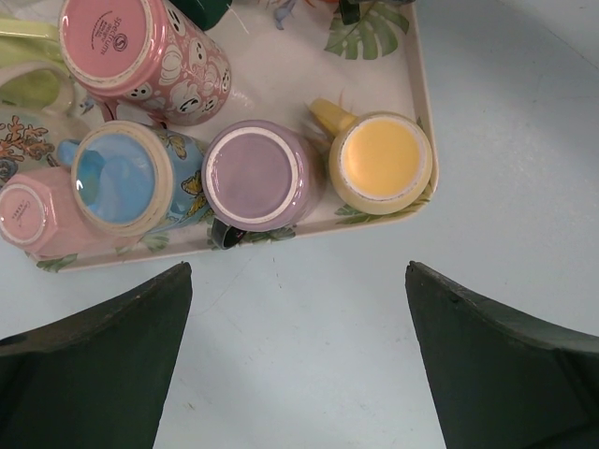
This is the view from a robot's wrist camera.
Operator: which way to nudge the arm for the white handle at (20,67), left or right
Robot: left
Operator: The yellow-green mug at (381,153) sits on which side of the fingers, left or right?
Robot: right
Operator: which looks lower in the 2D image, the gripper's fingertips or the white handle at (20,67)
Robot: the gripper's fingertips
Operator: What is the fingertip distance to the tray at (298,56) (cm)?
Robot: 25.9
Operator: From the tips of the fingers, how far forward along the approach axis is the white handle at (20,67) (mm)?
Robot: 233
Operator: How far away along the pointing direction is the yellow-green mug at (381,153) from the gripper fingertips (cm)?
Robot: 10.4
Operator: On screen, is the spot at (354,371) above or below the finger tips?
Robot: below
